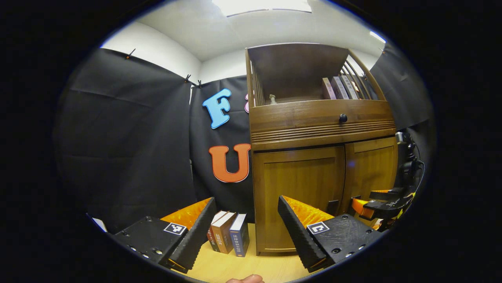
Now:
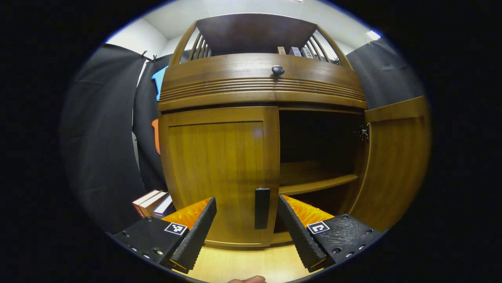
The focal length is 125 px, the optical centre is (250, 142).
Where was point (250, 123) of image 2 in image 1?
[327, 159]
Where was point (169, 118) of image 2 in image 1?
[265, 157]
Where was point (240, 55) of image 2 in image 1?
[312, 103]
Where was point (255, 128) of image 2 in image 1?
[330, 163]
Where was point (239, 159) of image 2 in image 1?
[318, 185]
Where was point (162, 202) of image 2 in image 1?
[234, 221]
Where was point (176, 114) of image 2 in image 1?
[271, 154]
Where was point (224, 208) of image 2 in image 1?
hidden
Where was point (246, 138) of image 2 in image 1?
[324, 170]
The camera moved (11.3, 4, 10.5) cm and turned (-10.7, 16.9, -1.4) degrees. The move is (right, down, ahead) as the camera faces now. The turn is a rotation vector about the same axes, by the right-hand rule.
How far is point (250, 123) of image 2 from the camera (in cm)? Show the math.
Same point in image 1: (327, 159)
Lens distortion: too large to triangulate
Depth ≈ 23.9 cm
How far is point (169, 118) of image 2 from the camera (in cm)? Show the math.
Same point in image 1: (265, 157)
Lens distortion: too large to triangulate
Depth ≈ 22.2 cm
